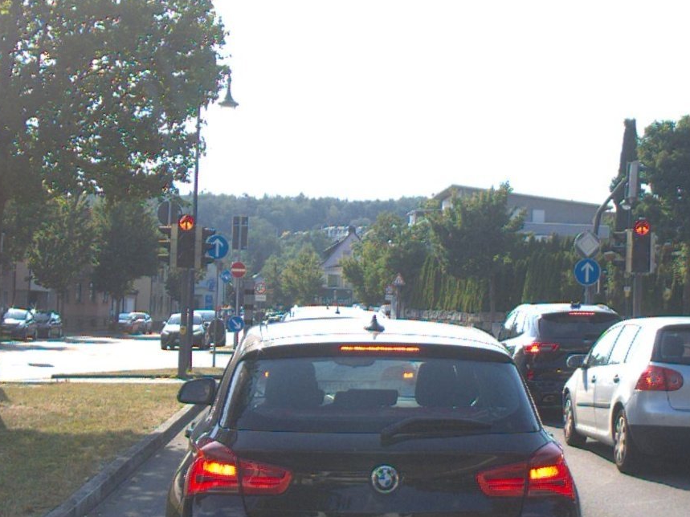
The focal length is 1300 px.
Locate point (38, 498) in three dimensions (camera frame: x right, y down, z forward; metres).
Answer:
(-2.18, 1.62, 9.12)

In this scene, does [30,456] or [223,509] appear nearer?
[223,509]

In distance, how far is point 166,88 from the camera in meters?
16.6

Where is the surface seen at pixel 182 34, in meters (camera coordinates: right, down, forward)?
(-2.02, -2.66, 16.26)

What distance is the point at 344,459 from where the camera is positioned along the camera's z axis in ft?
16.0

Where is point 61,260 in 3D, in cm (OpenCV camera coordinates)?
(-1665, 13, 7594)

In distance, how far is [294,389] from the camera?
20.3 ft

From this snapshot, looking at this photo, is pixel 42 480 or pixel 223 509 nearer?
pixel 223 509

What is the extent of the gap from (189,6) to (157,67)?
1.72 metres

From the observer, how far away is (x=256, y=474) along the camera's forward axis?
495 cm

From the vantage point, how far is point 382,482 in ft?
15.9

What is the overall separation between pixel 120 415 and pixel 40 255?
6100 cm

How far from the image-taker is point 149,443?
13.3 metres

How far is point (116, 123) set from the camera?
1776 centimetres

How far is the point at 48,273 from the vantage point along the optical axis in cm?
7550

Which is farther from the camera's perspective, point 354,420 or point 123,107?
point 123,107

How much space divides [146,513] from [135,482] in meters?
1.77

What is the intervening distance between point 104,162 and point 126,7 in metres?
2.13

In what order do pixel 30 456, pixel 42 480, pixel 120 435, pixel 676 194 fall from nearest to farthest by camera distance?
1. pixel 42 480
2. pixel 30 456
3. pixel 120 435
4. pixel 676 194

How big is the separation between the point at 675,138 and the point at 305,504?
52.5 meters

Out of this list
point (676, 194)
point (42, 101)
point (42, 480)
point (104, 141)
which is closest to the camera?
point (42, 480)

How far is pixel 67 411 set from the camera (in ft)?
56.2

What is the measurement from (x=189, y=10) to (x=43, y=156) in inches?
118
